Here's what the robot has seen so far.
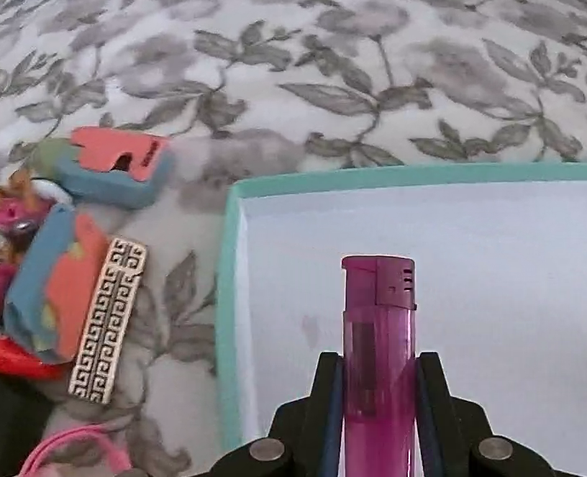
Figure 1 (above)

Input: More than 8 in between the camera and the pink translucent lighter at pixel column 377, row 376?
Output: No
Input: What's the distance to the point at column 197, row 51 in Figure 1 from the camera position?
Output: 11.5 in
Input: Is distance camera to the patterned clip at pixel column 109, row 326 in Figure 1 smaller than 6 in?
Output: No
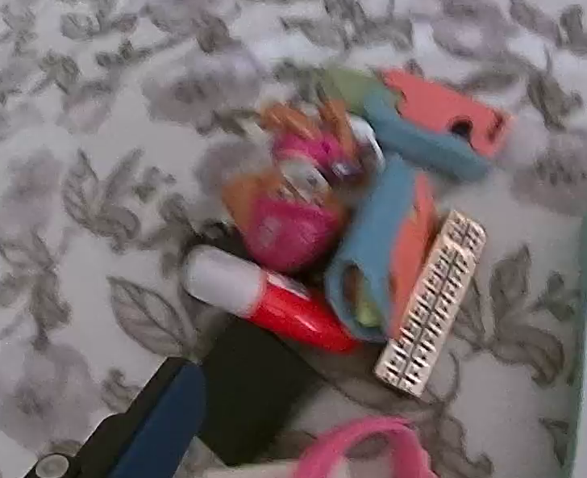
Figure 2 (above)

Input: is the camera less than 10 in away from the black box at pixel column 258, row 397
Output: Yes
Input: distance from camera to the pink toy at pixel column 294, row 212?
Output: 6.8 in
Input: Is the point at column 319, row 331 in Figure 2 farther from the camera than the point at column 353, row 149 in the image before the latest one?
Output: No
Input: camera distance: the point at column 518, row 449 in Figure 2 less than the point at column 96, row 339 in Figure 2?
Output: Yes
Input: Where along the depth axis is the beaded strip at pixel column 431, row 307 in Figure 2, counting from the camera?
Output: 7.5 in
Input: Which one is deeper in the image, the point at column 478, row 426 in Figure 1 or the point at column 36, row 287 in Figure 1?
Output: The point at column 36, row 287 in Figure 1
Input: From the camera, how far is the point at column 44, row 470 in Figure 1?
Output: 6.8 in
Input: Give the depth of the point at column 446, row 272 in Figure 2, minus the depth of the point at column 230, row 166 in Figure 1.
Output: -1.9 in
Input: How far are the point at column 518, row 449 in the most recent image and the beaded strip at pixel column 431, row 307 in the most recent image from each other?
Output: 2.7 in
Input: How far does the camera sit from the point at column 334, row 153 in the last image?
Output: 8.0 in
